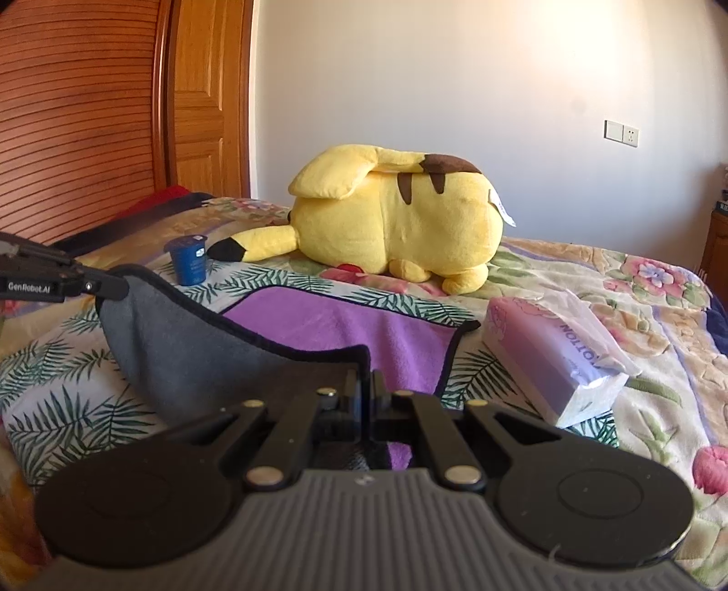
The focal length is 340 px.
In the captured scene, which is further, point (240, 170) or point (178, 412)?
point (240, 170)

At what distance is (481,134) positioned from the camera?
1292 millimetres

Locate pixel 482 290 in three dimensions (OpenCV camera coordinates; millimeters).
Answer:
(192, -14, 537)

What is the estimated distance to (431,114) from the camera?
1.339 m

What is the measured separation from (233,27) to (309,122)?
771 mm

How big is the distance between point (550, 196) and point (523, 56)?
0.646m

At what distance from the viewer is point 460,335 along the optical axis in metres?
0.371

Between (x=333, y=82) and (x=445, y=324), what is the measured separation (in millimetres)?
1543

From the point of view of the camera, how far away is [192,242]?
0.461m

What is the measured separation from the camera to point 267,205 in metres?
0.947

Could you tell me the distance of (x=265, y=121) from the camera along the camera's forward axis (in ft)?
5.456

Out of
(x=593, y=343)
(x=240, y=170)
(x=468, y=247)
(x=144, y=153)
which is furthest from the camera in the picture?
(x=240, y=170)

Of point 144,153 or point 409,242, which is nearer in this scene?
point 409,242

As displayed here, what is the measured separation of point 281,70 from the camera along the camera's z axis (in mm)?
1490

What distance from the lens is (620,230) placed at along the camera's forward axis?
117.3 centimetres

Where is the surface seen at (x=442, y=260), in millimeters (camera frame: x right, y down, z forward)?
(121, -61, 525)

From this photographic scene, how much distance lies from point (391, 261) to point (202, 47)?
1.599m

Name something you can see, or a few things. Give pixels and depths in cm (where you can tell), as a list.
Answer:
- wardrobe (68,114)
- wall (455,68): 119.7 cm
